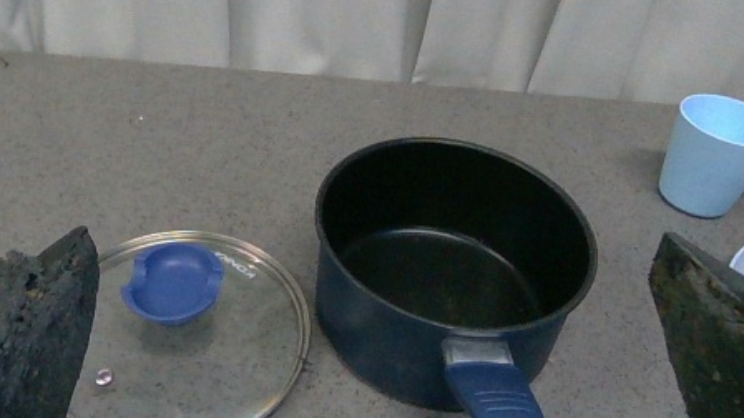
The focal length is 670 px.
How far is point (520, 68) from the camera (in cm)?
70.9
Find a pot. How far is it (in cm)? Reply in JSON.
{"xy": [459, 257], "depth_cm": 48.8}
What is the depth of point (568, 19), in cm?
65.7
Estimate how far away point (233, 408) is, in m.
0.378
